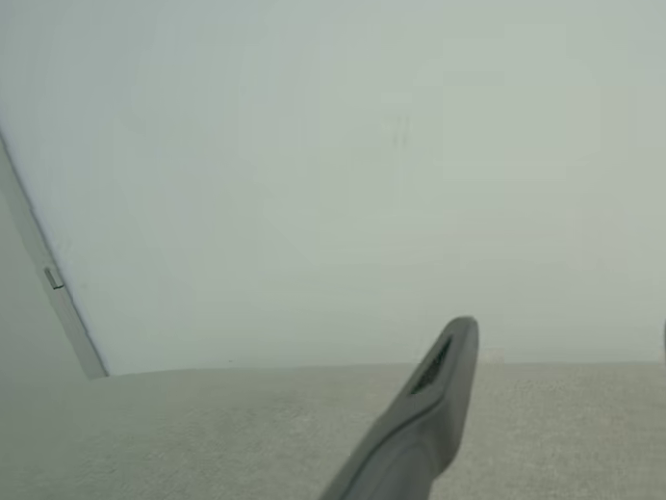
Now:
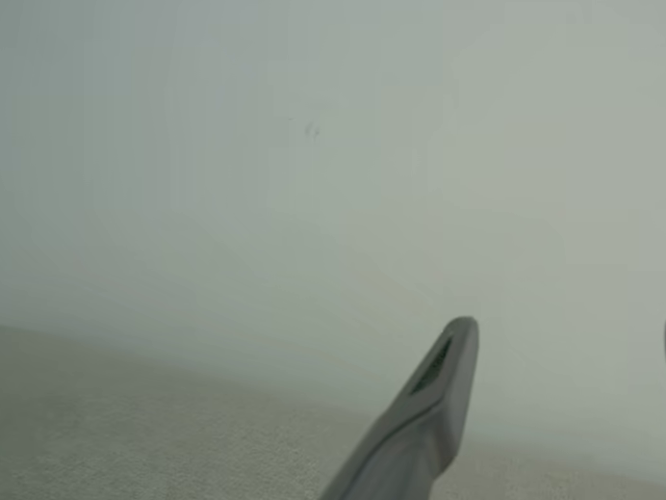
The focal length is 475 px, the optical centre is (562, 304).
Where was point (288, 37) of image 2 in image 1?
[357, 65]
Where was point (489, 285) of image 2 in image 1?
[579, 230]
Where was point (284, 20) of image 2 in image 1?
[350, 52]
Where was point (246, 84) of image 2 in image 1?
[334, 117]
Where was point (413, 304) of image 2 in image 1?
[518, 266]
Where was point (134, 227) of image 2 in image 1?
[275, 266]
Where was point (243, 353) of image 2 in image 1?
[388, 347]
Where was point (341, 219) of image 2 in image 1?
[440, 208]
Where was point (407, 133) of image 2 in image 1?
[476, 116]
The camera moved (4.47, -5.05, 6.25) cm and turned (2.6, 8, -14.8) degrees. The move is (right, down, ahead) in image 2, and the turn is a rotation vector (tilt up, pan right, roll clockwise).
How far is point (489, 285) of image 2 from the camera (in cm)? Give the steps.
In image 1: (579, 230)
Lens distortion: small
With the camera's turn undone = (579, 230) rotated by (-2.6, -8, 14.8) degrees = (529, 250)
Disparity in x = 529 − 489 = 40 px
Pixels from centre = 529 − 562 = -33 px
Depth = (focal length × move right − pixels from centre × move ahead) / disparity = (475 × 4.47 − (-33) × 6.25) / 40 = (2123.25 − (-206.25)) / 40 = 2329.5 / 40 = 58.2 cm
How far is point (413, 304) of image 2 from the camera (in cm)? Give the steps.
In image 1: (518, 266)
Lens distortion: small
With the camera's turn undone = (518, 266) rotated by (-2.6, -8, 14.8) degrees = (459, 268)
Disparity in x = 459 − 413 = 46 px
Pixels from centre = 459 − 562 = -103 px
Depth = (focal length × move right − pixels from centre × move ahead) / disparity = (475 × 4.47 − (-103) × 6.25) / 46 = (2123.25 − (-643.75)) / 46 = 2767 / 46 = 60.2 cm
